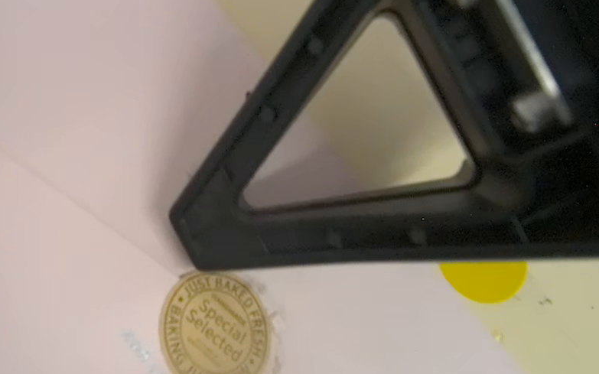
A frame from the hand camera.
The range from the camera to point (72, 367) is 9.5 centimetres.
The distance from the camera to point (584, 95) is 7.6 centimetres.
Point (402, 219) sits 9.4 centimetres from the camera.
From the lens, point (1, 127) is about 10.6 centimetres away.
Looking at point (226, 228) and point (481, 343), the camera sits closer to point (226, 228).
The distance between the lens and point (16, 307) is 9.4 centimetres.
